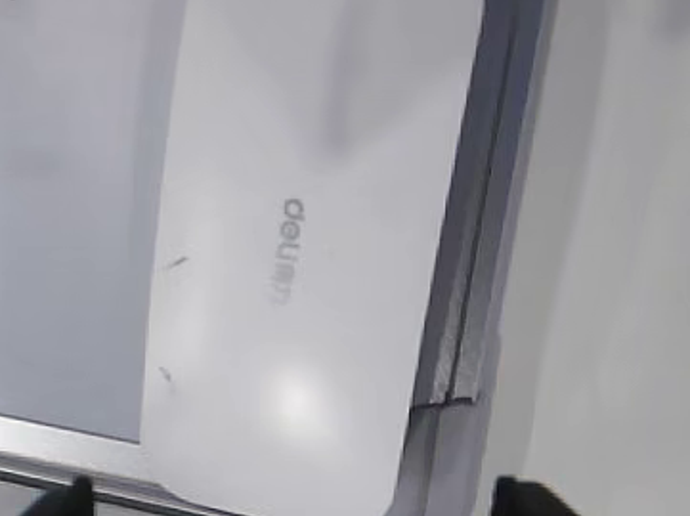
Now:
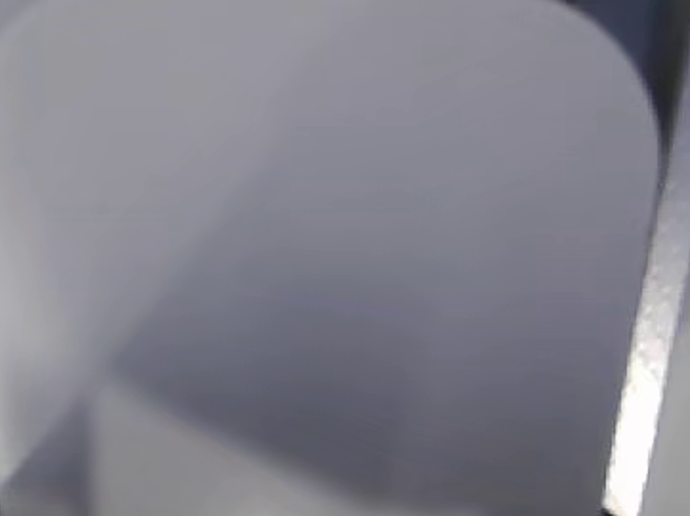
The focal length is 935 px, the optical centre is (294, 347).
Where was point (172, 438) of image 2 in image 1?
[275, 122]
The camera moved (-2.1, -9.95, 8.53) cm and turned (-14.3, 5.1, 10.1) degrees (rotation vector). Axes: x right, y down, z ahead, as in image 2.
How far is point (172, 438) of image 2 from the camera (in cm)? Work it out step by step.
Same point in image 1: (275, 122)
Lens distortion: small
With the camera's turn undone = (275, 122) rotated by (14.3, -5.1, -10.1) degrees = (120, -133)
Shift in y = -133 - 438 = -571 px
Pixels from centre = -133 - 347 = -480 px
Depth = (focal length × move down - pixels from centre × move ahead) / shift = (935 × (-9.95) - (-480) × 8.53) / (-571) = (-9303.25 - (-4094.4)) / (-571) = -5208.85 / (-571) = 9.1 cm
